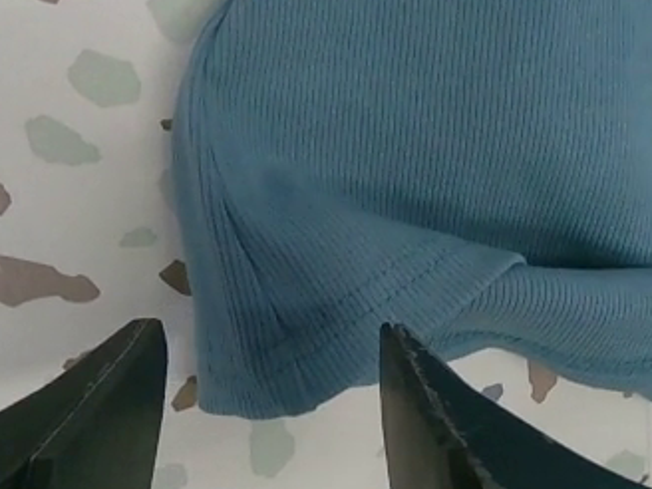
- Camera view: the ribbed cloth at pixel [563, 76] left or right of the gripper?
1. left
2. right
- 2
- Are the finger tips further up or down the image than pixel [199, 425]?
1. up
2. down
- 1
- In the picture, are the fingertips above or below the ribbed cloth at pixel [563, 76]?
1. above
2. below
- 2
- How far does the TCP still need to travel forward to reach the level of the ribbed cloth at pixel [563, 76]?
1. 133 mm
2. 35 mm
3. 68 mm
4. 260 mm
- 3
